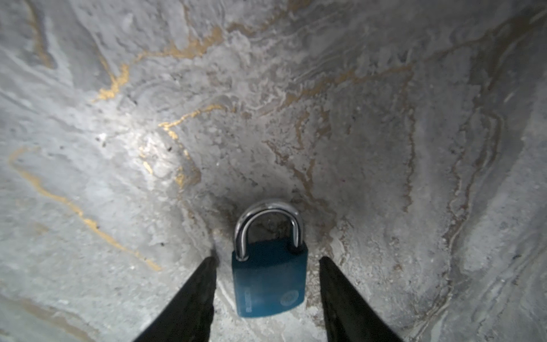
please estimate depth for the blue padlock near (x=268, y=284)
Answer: 0.088 metres
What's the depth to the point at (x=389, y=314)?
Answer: 0.150 metres
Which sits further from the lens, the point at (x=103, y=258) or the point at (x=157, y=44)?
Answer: the point at (x=103, y=258)
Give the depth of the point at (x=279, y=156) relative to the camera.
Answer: 0.083 metres
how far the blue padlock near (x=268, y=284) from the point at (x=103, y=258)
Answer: 0.075 metres
